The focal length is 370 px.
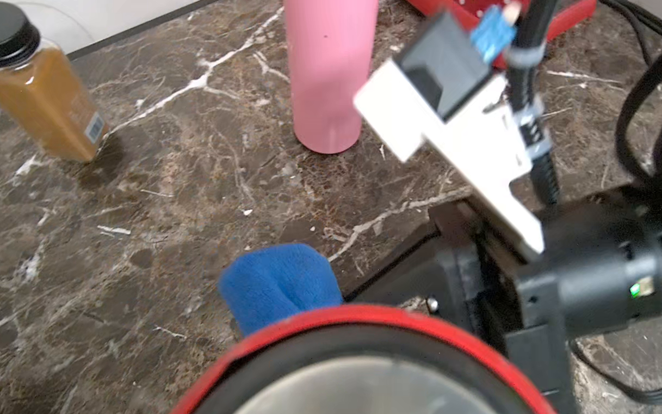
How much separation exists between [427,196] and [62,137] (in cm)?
30.2

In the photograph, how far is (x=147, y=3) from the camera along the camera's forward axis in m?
0.449

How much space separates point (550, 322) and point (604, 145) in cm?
34.0

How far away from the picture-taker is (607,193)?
0.157 meters

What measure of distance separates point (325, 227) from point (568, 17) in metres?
0.354

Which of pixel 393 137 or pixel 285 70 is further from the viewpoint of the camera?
pixel 285 70

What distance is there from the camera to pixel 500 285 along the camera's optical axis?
0.138 m

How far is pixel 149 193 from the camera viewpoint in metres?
0.321

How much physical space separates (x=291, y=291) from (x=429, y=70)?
106mm

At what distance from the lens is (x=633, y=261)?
13.4 cm

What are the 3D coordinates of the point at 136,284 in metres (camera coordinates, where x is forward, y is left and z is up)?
(0.282, 0.146, -0.056)

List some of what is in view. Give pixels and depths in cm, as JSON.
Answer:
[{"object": "bottle", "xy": [50, 95], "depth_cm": 27.9}]

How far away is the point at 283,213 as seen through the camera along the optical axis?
0.316 metres

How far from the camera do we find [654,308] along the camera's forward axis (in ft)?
0.452

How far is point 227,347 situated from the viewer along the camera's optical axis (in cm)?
26.1

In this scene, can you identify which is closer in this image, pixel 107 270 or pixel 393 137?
pixel 393 137

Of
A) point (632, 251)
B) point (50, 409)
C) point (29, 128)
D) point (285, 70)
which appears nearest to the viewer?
point (632, 251)

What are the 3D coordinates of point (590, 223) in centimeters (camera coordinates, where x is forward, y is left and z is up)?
(14.5, -10.8, -0.7)
